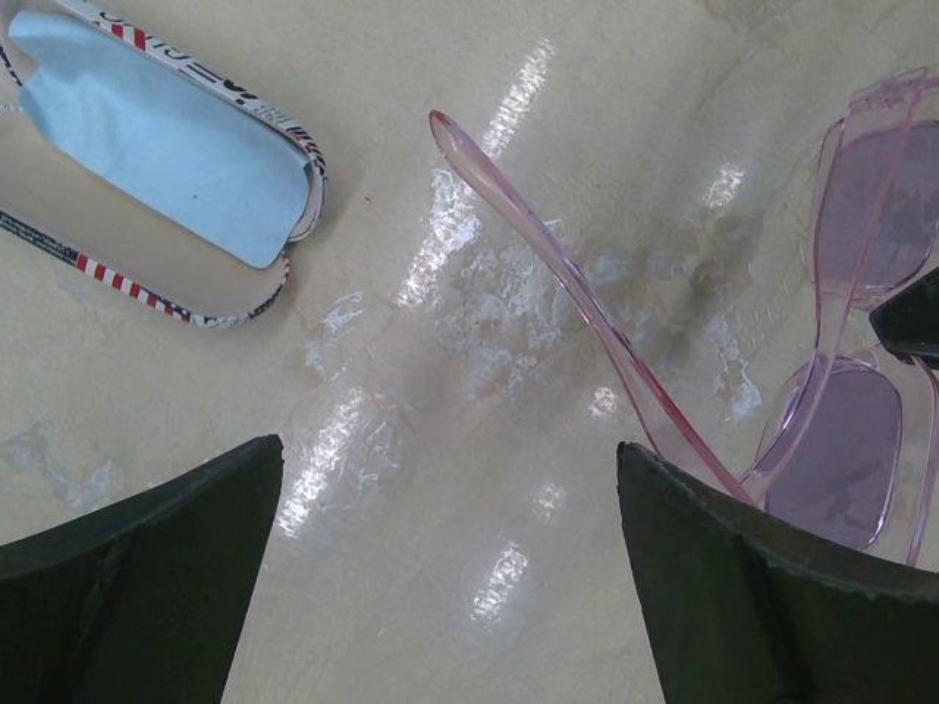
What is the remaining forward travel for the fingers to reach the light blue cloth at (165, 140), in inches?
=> In the gripper's forward direction, the gap from the tips to the light blue cloth at (165, 140) measures 7 in.
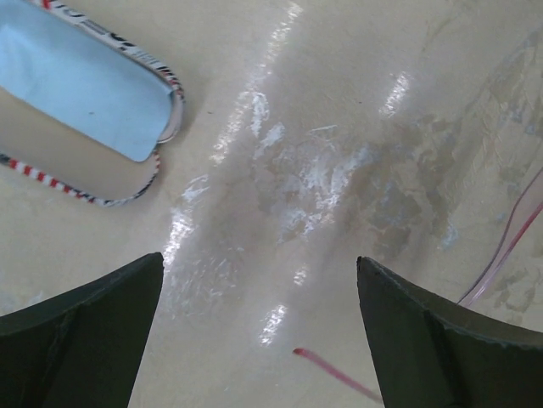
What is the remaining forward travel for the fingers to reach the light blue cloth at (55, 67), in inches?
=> In the gripper's forward direction, the gap from the tips to the light blue cloth at (55, 67) measures 5 in.
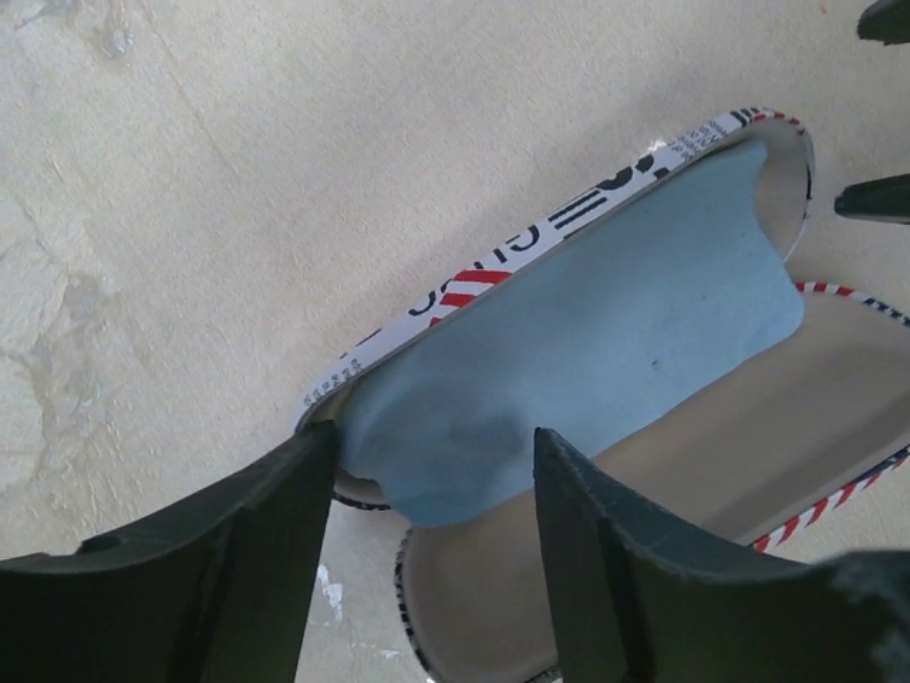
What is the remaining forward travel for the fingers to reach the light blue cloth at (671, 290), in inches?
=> In the gripper's forward direction, the gap from the tips to the light blue cloth at (671, 290) measures 1 in.
